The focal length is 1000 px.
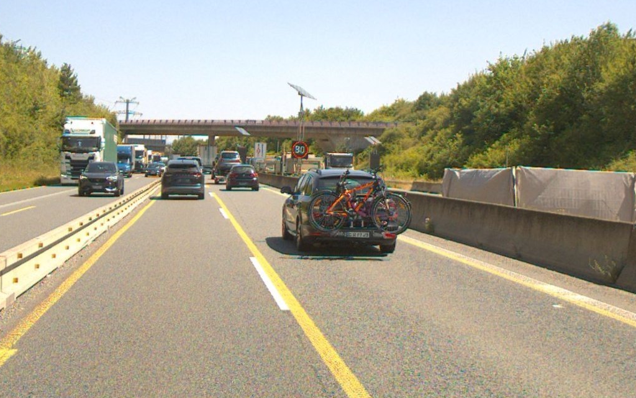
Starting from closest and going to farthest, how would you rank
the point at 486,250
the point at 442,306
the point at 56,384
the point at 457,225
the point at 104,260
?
1. the point at 56,384
2. the point at 442,306
3. the point at 104,260
4. the point at 486,250
5. the point at 457,225

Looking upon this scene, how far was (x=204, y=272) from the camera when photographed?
46.2 feet

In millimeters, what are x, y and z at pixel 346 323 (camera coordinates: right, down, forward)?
(263, 1147, 9870)

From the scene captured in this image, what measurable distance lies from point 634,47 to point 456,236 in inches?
2350

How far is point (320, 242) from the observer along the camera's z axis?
1716 cm

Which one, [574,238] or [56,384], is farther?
[574,238]

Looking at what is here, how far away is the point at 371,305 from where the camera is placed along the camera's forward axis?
11264 mm

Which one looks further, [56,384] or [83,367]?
[83,367]

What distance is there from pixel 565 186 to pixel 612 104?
51.5 m

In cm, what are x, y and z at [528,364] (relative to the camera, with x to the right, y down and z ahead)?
(162, 122, 803)

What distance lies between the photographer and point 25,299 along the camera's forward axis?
35.9 feet

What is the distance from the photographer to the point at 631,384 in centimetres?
746

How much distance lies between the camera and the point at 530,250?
17.6m

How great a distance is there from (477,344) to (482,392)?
6.28 feet

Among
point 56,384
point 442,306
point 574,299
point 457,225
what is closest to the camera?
point 56,384

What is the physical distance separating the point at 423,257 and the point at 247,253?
2.96m

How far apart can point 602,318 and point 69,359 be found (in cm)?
568

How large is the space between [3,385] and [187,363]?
1499 millimetres

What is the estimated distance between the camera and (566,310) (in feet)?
37.1

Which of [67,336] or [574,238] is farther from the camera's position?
[574,238]

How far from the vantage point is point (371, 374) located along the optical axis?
302 inches

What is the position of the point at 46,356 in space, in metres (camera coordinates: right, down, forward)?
(-2.13, 1.18, 7.78)

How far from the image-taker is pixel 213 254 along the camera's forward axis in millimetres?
16705
